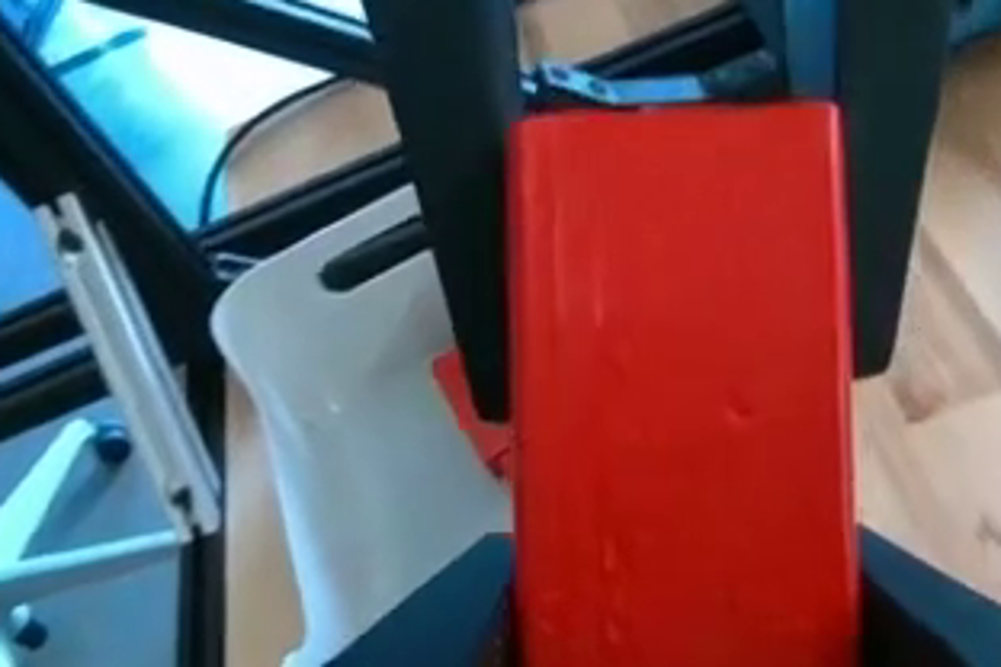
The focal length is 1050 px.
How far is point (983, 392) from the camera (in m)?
0.364
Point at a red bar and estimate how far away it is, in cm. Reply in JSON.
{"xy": [684, 594], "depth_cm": 8.9}
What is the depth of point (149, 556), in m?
1.471
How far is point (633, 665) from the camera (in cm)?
8.9
